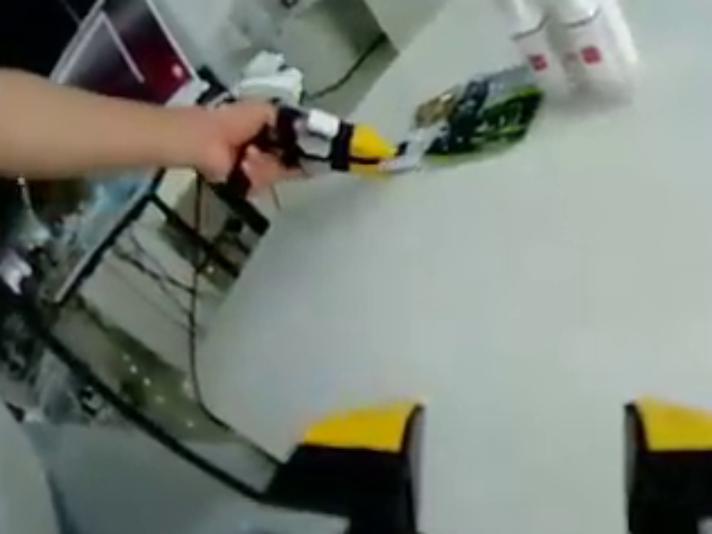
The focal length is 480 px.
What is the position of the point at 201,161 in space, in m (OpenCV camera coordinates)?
(-0.161, -0.097, 0.453)

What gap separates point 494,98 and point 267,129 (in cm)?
24.1

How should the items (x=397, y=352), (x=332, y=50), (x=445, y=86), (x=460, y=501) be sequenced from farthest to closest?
(x=332, y=50)
(x=445, y=86)
(x=397, y=352)
(x=460, y=501)

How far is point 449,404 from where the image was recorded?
0.889 ft

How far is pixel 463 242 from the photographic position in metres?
0.348

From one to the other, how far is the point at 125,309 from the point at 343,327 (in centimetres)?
162.4

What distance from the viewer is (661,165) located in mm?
256

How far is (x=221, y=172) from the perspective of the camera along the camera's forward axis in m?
0.462

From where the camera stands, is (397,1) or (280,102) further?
(397,1)

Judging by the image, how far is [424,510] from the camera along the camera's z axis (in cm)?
23.8

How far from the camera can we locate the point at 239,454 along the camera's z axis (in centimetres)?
37.2

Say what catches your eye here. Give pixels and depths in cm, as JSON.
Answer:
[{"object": "sachets", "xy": [481, 109], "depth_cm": 45.2}]

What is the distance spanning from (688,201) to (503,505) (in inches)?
8.10

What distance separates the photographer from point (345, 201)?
1.720 feet

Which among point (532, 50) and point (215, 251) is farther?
point (215, 251)

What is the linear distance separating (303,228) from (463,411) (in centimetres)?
34.4

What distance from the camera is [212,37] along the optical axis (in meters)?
4.043

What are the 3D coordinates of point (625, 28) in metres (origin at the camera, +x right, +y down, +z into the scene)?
(0.211, -0.197, 0.303)
